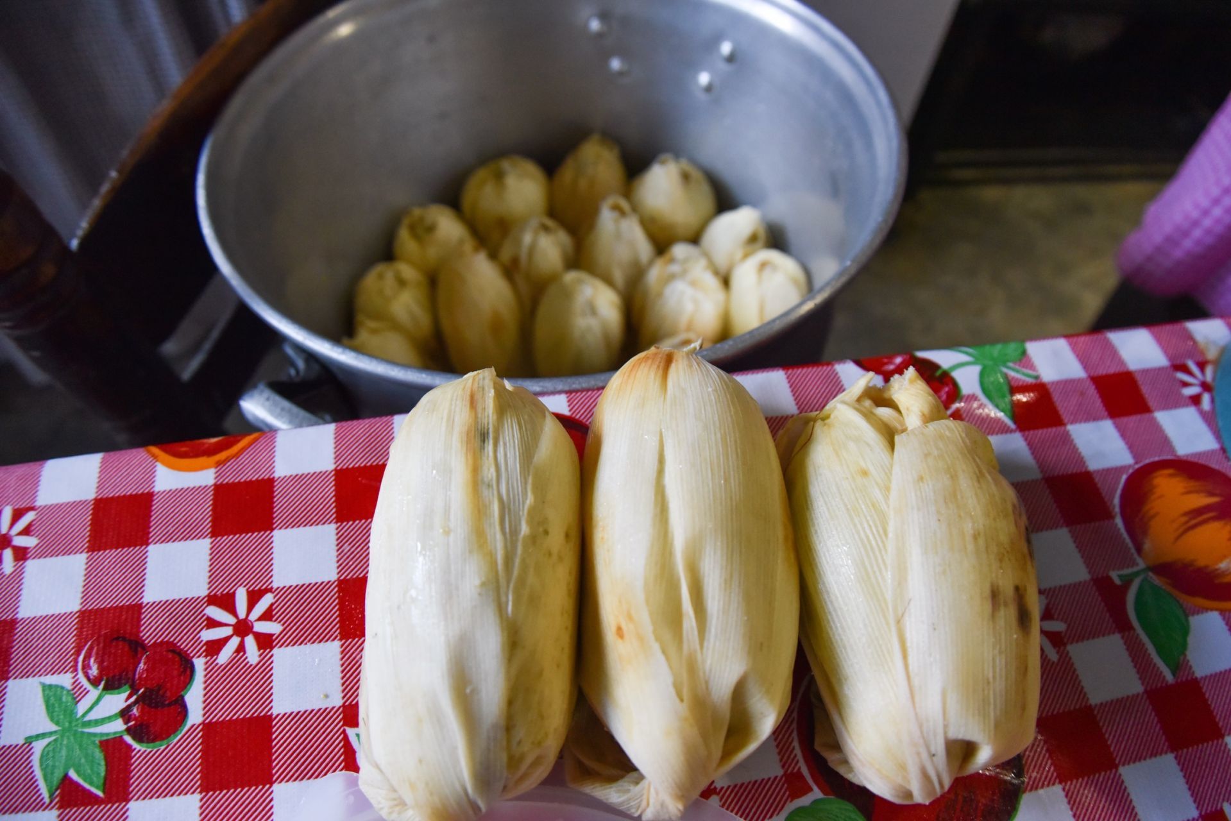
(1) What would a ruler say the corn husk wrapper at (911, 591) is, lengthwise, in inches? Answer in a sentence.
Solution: The estimated length of the corn husk wrapper at (911, 591) is 5.5 in.
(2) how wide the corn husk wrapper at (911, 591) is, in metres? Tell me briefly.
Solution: The corn husk wrapper at (911, 591) measures 0.078 m across.
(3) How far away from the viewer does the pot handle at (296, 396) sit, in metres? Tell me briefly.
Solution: The depth of the pot handle at (296, 396) is 0.443 m.
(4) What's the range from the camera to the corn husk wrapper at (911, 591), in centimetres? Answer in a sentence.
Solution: Seen from the camera, the corn husk wrapper at (911, 591) lies at a depth of 28.8 cm.
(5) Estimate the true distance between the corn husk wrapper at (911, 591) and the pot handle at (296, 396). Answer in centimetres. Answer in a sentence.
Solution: The distance of the corn husk wrapper at (911, 591) from the pot handle at (296, 396) is about 30.9 cm.
